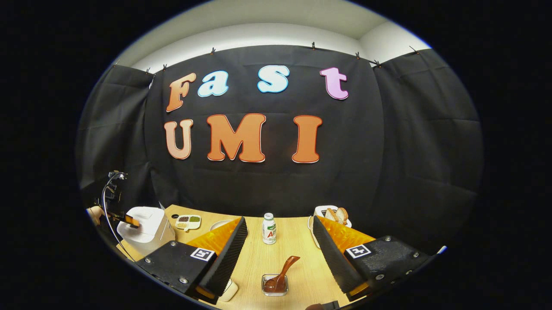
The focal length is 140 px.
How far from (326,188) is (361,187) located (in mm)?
255

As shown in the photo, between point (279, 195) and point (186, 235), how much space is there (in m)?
0.621

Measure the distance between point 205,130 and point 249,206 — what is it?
2.054ft

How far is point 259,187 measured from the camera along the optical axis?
821 millimetres

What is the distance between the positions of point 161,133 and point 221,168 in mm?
649

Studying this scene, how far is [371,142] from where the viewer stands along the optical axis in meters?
0.737

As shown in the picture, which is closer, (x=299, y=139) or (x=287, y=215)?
(x=299, y=139)

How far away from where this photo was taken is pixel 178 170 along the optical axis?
0.842m

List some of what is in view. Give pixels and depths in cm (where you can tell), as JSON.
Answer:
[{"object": "tabletop", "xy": [302, 258]}, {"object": "small clear holder", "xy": [275, 285]}, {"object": "bottle", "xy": [269, 229], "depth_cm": 48.8}, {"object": "divided dish", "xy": [188, 221], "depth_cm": 59.8}, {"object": "rice cooker", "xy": [144, 230]}, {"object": "wooden spoon", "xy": [284, 269]}]

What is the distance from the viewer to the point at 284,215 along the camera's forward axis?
850 mm

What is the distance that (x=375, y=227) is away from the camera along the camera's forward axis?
2.138 ft

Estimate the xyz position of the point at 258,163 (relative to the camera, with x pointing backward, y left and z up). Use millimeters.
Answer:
(-794, 111, -40)

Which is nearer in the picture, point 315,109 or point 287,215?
point 315,109

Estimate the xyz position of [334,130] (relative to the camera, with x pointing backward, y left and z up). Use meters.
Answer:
(-0.744, -0.337, 0.180)

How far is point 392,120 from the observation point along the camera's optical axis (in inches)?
24.48

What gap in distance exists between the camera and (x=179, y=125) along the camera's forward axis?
76.7 centimetres

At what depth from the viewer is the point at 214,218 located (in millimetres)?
717
